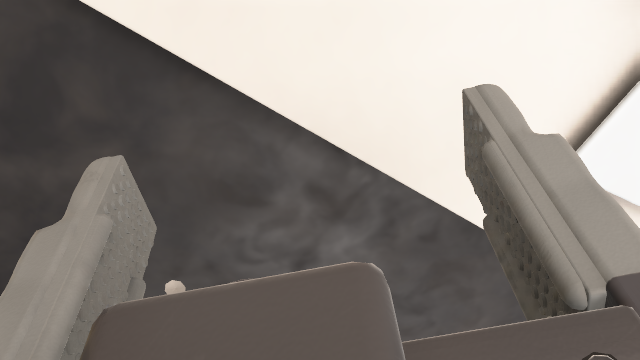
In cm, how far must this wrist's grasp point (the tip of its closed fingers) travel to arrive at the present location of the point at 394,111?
10.3

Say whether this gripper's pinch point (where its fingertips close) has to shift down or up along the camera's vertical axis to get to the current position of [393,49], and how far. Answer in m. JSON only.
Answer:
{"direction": "up", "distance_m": 0.051}

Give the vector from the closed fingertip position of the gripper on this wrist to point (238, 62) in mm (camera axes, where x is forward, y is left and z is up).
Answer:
(73, 29, 45)

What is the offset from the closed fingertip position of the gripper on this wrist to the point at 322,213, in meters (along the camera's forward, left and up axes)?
(0.143, -0.007, -0.024)

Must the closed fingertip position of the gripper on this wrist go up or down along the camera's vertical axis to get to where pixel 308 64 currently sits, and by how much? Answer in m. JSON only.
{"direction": "up", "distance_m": 0.045}

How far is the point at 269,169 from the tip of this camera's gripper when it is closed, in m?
0.126

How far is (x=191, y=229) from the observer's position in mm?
303

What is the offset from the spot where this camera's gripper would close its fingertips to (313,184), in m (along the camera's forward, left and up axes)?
(0.132, -0.003, -0.007)

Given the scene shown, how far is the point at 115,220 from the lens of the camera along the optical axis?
13.9 cm

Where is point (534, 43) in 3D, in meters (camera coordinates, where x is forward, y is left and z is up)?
(0.234, -0.092, 0.059)

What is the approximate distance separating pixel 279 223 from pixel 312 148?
0.170ft

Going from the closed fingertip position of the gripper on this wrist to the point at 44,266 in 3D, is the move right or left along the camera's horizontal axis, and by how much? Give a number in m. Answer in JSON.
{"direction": "left", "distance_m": 0.053}

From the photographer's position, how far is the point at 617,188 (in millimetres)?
267

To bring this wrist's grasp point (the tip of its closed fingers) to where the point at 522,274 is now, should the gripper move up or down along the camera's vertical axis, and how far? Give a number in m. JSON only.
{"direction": "down", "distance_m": 0.026}

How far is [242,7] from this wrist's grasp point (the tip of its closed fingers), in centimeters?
9.1

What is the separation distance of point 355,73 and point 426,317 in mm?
189

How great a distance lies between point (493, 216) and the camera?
0.444ft

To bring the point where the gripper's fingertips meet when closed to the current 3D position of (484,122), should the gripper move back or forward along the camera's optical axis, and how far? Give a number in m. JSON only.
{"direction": "back", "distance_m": 0.027}

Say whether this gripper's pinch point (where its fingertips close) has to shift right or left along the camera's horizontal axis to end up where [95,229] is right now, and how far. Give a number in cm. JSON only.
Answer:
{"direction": "left", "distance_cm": 4.6}

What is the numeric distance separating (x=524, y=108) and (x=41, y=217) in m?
0.253
